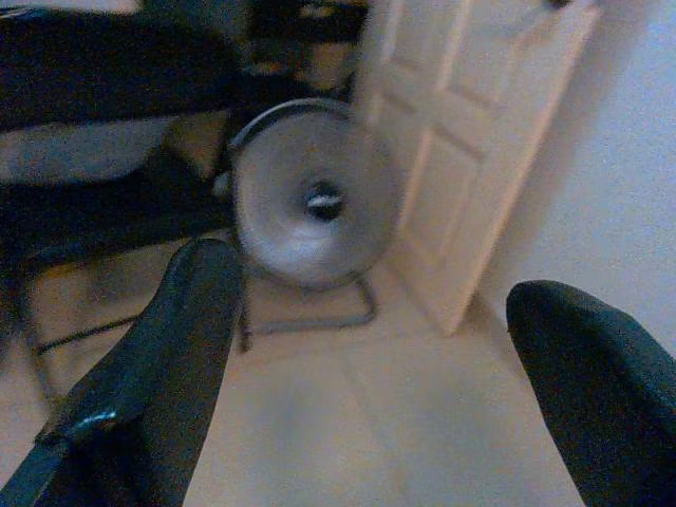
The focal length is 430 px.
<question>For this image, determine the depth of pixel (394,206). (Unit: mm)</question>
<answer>1059 mm, roughly.</answer>
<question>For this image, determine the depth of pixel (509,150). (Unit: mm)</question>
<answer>903 mm, roughly.</answer>
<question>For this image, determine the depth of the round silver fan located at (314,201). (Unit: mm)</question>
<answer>941 mm, roughly.</answer>
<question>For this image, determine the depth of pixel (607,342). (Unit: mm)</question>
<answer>71 mm, roughly.</answer>
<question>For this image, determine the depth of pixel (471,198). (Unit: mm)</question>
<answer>1009 mm, roughly.</answer>
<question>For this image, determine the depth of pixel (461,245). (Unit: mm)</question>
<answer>1057 mm, roughly.</answer>
